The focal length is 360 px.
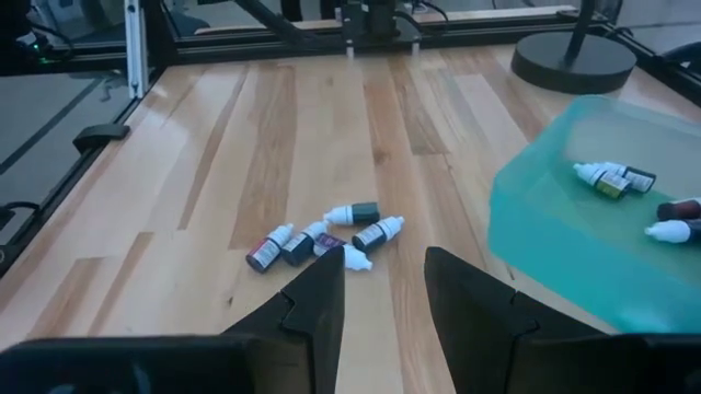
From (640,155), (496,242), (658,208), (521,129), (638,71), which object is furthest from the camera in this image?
(638,71)

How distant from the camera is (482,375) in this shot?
2.76 inches

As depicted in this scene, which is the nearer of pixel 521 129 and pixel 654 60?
pixel 521 129

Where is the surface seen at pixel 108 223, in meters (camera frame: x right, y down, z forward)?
(-0.228, 0.023, 0.332)

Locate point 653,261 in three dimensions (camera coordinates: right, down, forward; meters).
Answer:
(0.234, 0.048, 0.273)

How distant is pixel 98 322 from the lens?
25.9cm

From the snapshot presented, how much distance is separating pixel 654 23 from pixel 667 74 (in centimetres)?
326.8

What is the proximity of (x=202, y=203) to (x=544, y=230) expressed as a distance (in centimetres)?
29.6

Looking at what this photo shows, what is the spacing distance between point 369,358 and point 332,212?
0.12m

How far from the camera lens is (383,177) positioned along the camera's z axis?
1.184 feet

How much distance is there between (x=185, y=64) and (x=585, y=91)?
605 millimetres

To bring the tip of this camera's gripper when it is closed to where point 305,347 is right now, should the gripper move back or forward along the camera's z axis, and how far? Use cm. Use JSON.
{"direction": "back", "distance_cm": 5.2}

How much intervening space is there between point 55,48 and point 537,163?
76.1 cm

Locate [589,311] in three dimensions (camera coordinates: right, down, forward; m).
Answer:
(0.165, 0.078, 0.244)

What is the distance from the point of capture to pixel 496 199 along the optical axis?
25.2 cm

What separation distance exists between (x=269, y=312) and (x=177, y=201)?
32.3 cm

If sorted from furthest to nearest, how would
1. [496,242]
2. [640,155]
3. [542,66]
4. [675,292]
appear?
[542,66], [640,155], [496,242], [675,292]

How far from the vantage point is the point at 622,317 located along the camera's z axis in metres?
0.23

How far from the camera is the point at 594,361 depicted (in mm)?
42

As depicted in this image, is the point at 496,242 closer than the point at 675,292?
No

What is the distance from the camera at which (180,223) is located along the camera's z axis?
1.076 ft

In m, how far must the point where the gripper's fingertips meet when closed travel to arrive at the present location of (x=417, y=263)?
0.18

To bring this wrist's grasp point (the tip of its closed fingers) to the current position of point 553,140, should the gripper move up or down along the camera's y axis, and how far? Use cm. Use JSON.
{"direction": "up", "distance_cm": 7.0}

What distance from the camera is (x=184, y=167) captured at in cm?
38.9

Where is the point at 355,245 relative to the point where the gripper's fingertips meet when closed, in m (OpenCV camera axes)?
(-0.007, 0.019, 0.176)

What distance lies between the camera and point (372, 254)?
0.959 feet
